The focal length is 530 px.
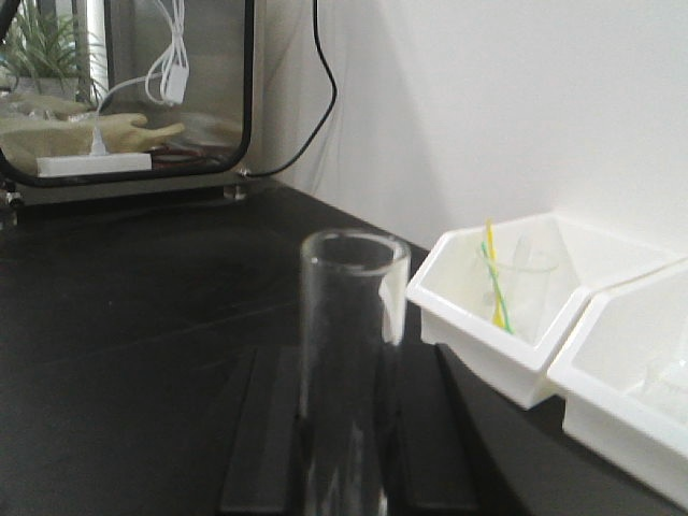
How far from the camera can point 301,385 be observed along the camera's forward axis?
0.318ft

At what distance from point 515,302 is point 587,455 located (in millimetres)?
170

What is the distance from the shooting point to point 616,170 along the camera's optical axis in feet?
1.94

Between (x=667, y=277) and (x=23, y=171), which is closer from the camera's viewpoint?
(x=667, y=277)

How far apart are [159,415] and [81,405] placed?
0.207 ft

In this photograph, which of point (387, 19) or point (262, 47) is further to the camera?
point (262, 47)

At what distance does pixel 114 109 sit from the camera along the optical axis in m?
0.85

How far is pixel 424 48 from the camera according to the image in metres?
0.79

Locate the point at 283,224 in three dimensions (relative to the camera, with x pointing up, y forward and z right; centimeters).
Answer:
(2.9, 92.4, -10.5)

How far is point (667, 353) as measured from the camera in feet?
1.61

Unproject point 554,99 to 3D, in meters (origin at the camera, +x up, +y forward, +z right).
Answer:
(0.168, 0.638, 0.249)

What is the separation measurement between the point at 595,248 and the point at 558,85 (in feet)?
0.64

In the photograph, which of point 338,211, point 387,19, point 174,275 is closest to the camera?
point 174,275

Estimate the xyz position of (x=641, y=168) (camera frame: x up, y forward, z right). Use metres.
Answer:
(0.077, 0.570, 0.315)

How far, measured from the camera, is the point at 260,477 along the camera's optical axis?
74 mm

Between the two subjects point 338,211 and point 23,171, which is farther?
point 338,211

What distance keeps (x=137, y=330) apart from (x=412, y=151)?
0.48m

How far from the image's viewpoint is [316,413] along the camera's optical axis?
0.312ft

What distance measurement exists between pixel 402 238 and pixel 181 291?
1.209 feet

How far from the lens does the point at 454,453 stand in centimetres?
8.1

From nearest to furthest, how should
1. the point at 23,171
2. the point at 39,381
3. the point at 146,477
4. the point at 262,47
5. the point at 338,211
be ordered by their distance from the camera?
the point at 146,477, the point at 39,381, the point at 23,171, the point at 262,47, the point at 338,211

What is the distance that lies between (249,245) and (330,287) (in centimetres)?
73.5

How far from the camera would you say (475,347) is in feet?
1.57
